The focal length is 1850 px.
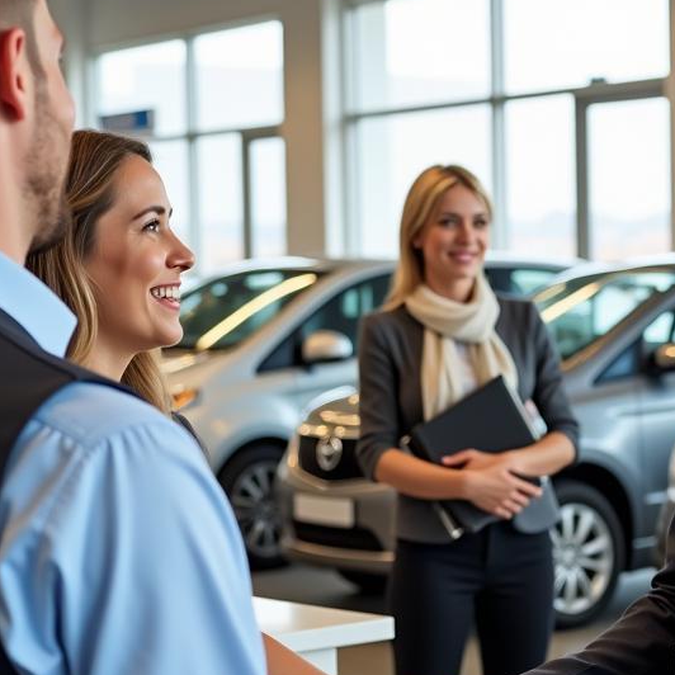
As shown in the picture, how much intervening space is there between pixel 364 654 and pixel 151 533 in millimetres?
6256

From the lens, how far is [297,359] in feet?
30.9

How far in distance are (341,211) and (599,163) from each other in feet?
10.4

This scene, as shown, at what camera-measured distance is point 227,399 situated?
9183 mm

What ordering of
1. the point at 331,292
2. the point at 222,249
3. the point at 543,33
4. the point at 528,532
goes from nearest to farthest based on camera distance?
the point at 528,532 → the point at 331,292 → the point at 543,33 → the point at 222,249

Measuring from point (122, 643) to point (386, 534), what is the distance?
6.48m

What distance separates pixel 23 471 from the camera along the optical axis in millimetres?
1290

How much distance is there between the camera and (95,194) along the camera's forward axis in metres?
2.76

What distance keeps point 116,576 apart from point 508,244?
1464 cm

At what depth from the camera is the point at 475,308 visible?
445 cm

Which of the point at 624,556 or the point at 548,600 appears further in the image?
the point at 624,556

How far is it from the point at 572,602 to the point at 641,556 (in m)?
0.40

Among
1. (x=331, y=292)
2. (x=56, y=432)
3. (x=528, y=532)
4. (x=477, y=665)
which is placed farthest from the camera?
(x=331, y=292)

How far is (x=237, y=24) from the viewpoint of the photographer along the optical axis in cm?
1862

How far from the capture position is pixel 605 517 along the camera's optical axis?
26.0ft

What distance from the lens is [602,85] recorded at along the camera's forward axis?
14688 millimetres

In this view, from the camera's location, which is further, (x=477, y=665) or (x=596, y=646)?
(x=477, y=665)

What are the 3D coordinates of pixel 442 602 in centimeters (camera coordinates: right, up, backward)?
(24, -60, -417)

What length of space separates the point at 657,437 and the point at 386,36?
9576mm

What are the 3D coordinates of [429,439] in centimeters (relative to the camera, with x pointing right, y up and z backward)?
(22, -24, -435)

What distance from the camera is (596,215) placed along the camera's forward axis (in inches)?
585

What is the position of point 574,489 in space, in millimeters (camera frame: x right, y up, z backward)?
(1007, -645, -7824)
